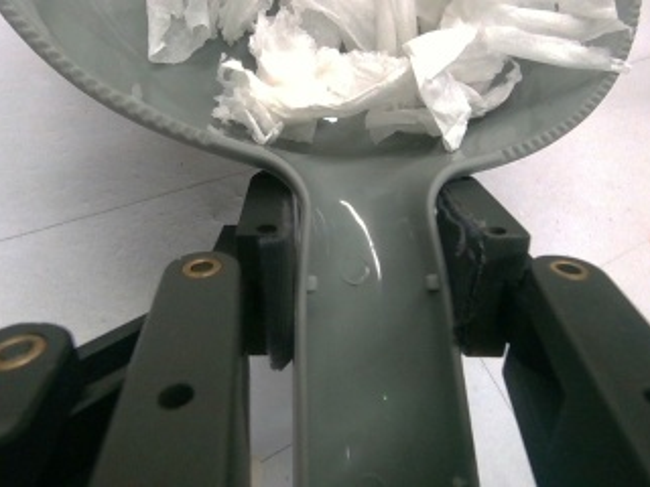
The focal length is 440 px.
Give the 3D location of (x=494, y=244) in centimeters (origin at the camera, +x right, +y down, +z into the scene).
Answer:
(3.0, 0.0, 7.7)

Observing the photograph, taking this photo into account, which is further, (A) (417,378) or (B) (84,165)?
(B) (84,165)

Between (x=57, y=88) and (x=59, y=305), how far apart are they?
8.3 centimetres

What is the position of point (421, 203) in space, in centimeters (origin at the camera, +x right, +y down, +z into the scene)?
(2.0, -0.8, 9.0)

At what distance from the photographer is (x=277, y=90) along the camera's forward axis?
104mm

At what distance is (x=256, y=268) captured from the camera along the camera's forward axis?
3.15 inches

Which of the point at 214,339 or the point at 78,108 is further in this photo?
the point at 78,108

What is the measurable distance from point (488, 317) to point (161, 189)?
118 mm

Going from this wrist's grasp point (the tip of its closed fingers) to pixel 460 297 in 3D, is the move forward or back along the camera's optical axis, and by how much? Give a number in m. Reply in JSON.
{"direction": "back", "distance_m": 0.024}

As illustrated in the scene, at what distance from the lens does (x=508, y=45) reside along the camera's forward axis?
105 mm

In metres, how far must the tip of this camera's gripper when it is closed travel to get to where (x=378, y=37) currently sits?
0.052

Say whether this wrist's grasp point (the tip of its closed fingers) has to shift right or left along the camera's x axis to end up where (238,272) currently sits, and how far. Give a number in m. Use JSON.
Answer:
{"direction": "left", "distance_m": 0.021}

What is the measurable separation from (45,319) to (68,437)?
0.085 metres

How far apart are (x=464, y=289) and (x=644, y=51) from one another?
0.913ft

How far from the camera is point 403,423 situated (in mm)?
74

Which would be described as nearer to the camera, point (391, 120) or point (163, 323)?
point (163, 323)

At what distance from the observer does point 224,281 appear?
0.238 feet

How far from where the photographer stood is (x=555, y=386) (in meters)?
0.066

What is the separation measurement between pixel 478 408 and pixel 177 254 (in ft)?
0.369

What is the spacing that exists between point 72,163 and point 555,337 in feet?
0.502

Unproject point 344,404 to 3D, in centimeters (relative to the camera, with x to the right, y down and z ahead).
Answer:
(0.3, 2.8, 7.6)

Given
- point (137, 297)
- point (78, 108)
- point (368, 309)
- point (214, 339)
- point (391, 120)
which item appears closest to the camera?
point (214, 339)

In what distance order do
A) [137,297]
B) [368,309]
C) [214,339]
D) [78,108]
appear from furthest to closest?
[78,108] > [137,297] > [368,309] > [214,339]

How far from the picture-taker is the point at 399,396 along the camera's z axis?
76mm

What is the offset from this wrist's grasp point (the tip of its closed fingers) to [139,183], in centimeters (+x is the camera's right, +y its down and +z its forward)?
(-7.0, -1.6, 4.5)

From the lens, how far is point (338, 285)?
0.089m

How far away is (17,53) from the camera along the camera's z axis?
0.163m
